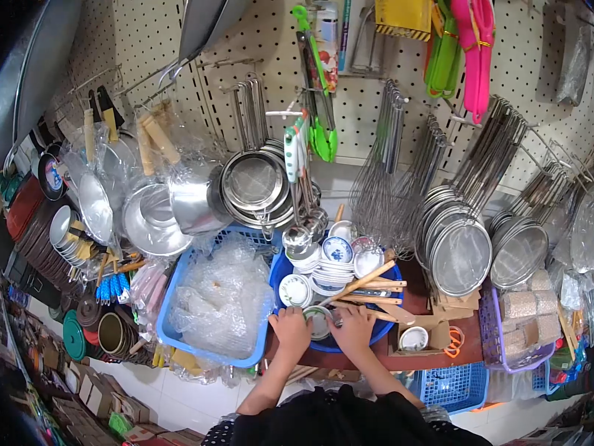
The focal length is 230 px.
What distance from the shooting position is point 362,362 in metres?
0.398

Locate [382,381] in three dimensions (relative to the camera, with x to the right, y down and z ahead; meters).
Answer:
(0.163, 0.316, 0.352)

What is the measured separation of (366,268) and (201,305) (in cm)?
46.3

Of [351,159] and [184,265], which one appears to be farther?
[184,265]

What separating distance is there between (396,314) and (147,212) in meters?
0.643

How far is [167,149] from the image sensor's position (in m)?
0.363

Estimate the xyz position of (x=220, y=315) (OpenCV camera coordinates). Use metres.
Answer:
(-0.213, 0.252, 0.567)

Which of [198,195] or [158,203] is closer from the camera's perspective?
[198,195]

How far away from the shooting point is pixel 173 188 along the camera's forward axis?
1.339 feet

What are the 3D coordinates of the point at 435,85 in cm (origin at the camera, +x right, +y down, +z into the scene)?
(16.9, -17.4, 20.8)

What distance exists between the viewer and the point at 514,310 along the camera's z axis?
1.255 ft

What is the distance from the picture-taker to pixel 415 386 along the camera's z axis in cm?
70.9

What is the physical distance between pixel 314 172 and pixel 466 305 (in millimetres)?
601

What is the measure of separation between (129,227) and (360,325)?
21.57 inches

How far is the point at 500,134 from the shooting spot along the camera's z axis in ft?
0.829

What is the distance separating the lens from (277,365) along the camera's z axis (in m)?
0.405

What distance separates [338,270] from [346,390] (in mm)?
315

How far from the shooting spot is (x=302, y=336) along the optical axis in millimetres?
459

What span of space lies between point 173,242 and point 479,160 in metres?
0.712

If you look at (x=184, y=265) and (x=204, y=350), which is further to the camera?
(x=184, y=265)

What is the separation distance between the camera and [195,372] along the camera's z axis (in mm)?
827
